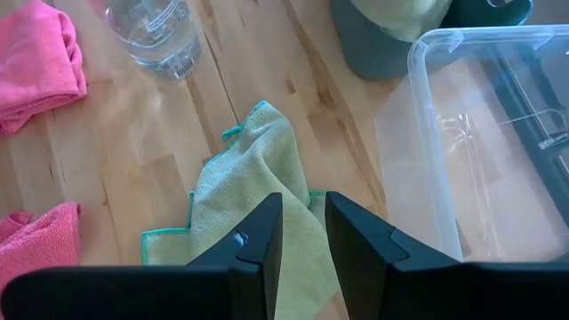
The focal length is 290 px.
Depth to the towel at (240,169), please. Reply in plain English.
Roughly 29.5 cm.
Please tell me the depth of the spot at pixel (266,132) as seen from the camera. Reply in plain English.
It's roughly 32.7 cm from the lens.
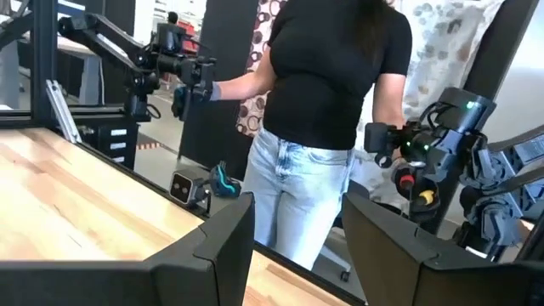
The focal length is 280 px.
Depth to the person at (331,102), please. Reply in plain English.
Roughly 72.1 cm.
Please tell me the depth of the spot at pixel (150,253) as seen from the camera. Reply in plain English.
It's roughly 33.9 cm from the lens.
